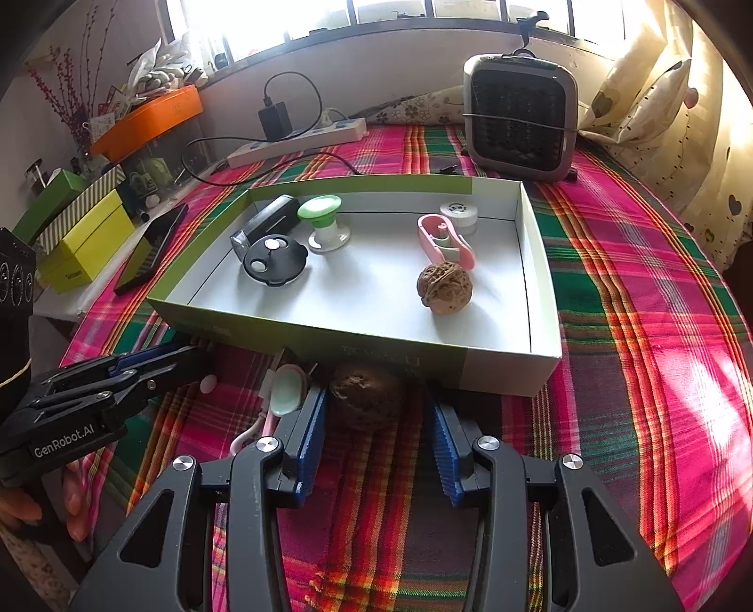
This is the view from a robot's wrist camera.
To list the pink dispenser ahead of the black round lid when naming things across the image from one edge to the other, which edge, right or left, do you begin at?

right

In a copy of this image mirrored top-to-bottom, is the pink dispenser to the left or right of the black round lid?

right

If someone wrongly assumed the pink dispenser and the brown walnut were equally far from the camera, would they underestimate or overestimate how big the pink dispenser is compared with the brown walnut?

underestimate

